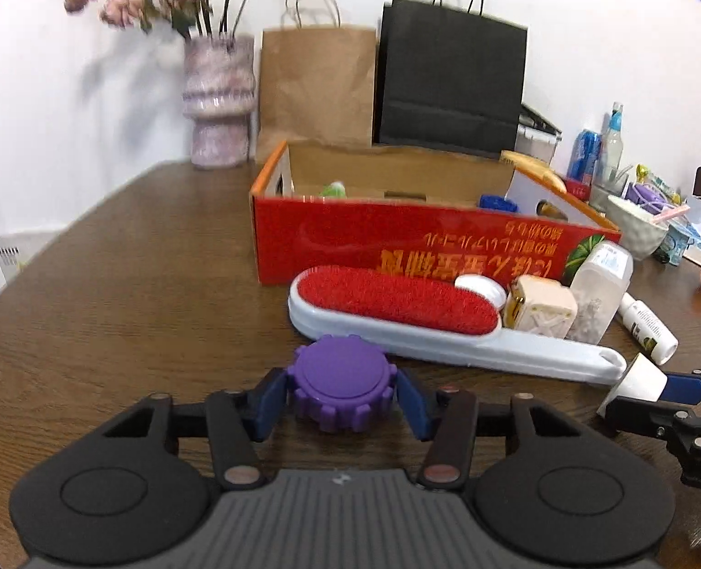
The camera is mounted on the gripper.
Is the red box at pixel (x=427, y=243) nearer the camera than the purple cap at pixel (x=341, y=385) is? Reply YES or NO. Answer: NO.
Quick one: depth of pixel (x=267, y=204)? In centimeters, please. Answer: Approximately 21.1 cm.
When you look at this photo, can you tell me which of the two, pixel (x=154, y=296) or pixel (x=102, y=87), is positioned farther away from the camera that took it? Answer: pixel (x=102, y=87)
